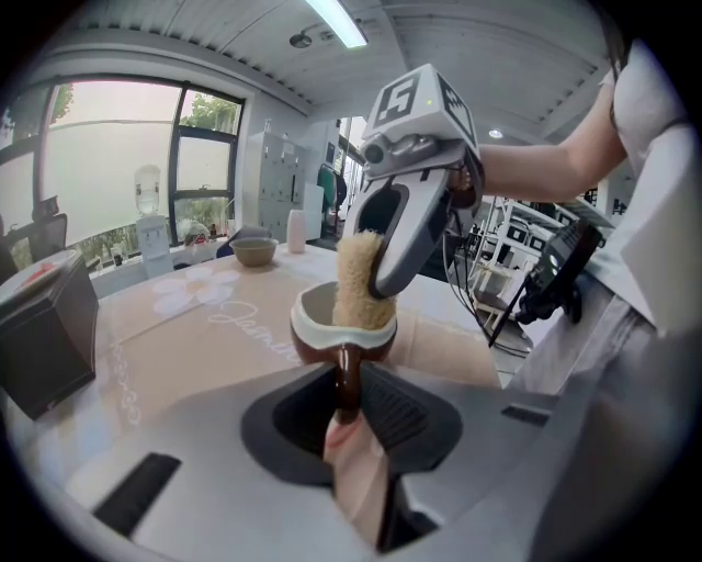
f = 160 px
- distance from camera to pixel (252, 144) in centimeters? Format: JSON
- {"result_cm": 168}
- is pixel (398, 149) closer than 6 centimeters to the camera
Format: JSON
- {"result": false}
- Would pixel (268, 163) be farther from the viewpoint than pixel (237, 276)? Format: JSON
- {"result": true}
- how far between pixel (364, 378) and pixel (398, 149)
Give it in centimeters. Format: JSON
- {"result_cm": 17}
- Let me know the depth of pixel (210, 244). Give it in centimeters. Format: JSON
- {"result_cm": 172}
